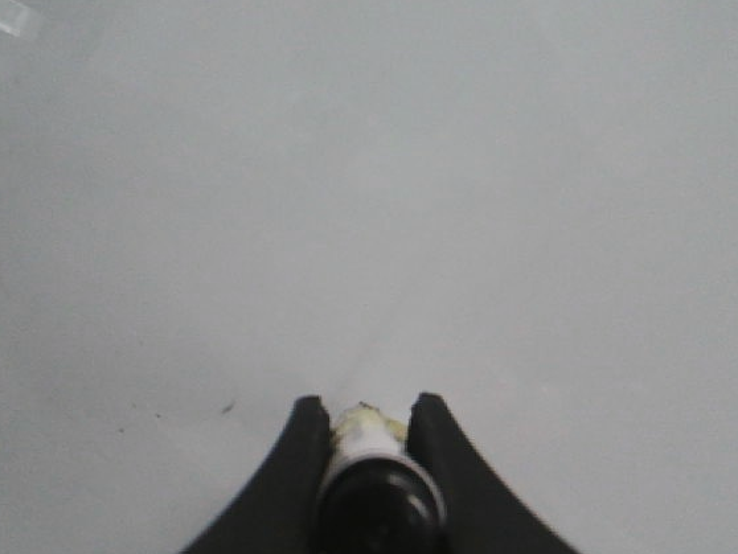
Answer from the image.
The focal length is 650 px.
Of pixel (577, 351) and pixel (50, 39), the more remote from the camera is pixel (50, 39).
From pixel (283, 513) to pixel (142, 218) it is 21.8 cm.
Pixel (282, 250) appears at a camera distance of 23.6 cm.
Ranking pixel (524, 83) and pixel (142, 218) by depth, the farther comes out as pixel (142, 218).
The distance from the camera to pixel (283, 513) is 7.7 cm.
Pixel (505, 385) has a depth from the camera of 19.7 cm.
